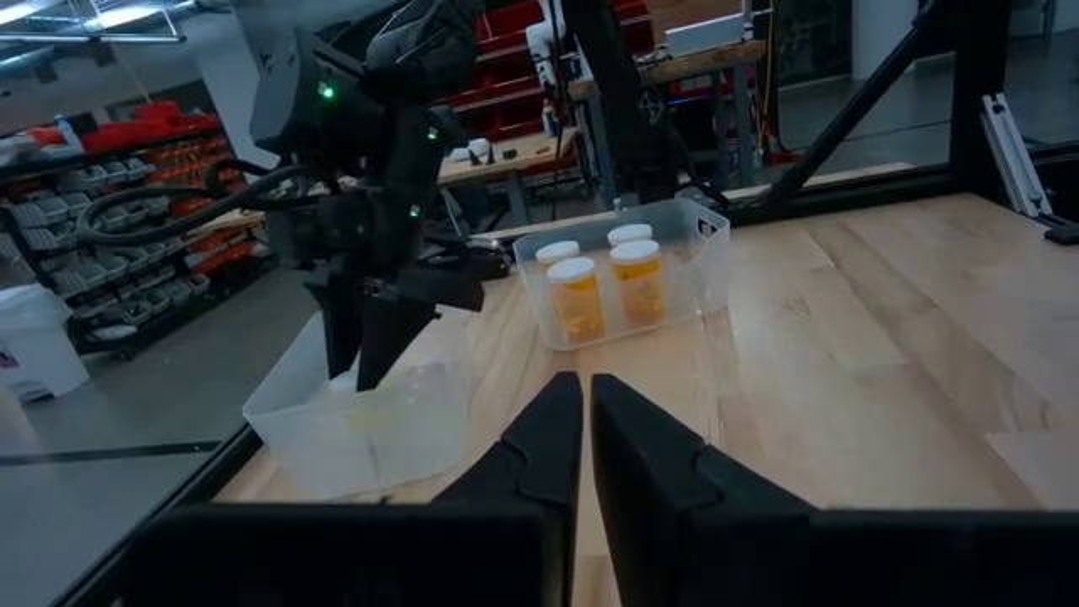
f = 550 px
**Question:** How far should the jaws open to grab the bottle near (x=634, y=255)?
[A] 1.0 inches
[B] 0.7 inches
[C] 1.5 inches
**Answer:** C

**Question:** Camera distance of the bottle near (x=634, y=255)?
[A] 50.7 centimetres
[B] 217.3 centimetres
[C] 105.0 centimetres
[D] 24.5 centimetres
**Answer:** A

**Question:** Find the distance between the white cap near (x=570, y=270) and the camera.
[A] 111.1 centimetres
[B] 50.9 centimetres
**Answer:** B

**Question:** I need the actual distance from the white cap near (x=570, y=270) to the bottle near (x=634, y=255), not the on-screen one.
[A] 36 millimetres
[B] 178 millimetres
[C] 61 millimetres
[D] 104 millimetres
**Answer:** C

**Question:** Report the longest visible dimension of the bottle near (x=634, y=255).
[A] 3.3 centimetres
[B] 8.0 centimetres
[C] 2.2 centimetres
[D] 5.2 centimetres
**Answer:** B

